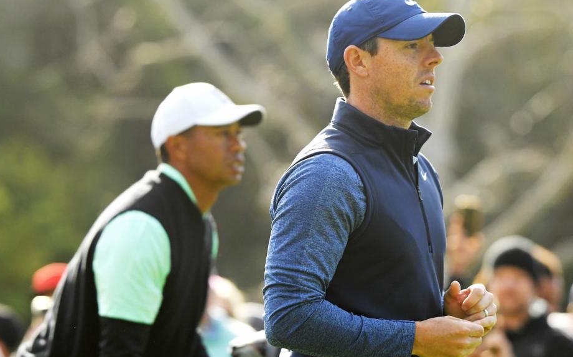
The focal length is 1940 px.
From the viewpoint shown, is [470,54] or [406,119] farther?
[470,54]

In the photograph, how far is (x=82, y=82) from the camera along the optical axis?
50.0 metres

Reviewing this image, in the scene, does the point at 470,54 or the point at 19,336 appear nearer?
the point at 19,336

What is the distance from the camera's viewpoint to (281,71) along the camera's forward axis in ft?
142

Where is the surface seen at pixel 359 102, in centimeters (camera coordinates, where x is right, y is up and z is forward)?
(26, 27, 697)

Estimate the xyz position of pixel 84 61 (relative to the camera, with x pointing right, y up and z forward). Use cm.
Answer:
(-509, 295, 4903)

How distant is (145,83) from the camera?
158 feet

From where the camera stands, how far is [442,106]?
3635cm

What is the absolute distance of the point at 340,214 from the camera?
624 cm

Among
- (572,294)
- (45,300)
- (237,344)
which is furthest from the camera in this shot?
(572,294)

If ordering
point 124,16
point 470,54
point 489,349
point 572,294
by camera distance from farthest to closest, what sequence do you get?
point 124,16 > point 470,54 > point 572,294 > point 489,349

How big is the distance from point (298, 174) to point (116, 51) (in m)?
43.4

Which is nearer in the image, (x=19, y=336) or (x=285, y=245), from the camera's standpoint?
(x=285, y=245)

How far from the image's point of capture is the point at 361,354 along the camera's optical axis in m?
6.20

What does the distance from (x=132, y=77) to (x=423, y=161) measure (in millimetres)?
40003

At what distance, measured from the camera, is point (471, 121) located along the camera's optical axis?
47569 mm

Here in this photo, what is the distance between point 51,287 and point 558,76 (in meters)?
30.5

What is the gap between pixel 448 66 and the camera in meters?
36.2

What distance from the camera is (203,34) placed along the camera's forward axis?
136 feet

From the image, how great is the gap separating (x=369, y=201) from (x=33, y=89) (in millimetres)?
42346

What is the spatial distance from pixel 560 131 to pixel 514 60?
403cm

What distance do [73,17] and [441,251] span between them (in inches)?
1737

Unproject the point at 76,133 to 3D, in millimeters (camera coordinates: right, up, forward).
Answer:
(-5209, 1121, 48214)
